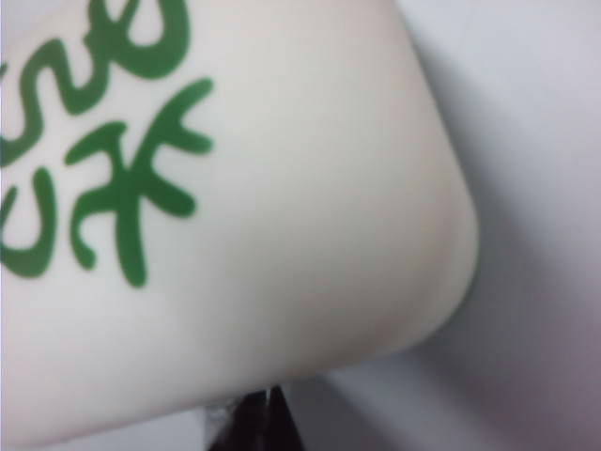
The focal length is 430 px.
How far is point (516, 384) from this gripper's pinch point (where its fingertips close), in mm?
58

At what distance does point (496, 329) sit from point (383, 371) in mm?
30

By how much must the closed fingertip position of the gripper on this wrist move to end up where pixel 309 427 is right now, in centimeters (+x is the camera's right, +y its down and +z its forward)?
(1.0, 1.9, 2.2)

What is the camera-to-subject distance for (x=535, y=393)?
99mm

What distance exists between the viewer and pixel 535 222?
0.334 ft

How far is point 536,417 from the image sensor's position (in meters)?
0.099

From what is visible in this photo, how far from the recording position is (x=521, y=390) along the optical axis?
0.100 metres

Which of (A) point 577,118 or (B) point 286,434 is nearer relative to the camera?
(B) point 286,434

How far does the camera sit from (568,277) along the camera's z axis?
98 millimetres

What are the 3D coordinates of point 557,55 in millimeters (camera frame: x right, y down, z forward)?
(60, -40, 103)

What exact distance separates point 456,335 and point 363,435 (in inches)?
1.42

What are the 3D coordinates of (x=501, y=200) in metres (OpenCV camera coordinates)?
(0.048, -0.006, 0.105)

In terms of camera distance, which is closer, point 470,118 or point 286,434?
point 286,434

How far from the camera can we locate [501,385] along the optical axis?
0.102 meters

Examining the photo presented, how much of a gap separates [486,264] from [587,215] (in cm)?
2.4

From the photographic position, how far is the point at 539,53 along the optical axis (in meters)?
0.104

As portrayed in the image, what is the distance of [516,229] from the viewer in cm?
10.3

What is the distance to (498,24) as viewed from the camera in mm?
109

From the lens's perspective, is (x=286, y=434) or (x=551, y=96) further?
(x=551, y=96)

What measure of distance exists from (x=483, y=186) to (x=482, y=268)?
0.020m

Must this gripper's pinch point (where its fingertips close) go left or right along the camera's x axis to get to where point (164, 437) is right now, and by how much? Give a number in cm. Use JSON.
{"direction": "left", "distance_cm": 3.5}

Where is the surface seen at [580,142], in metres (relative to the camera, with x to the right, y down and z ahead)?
(0.064, -0.019, 0.100)

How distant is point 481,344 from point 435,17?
8.5 centimetres
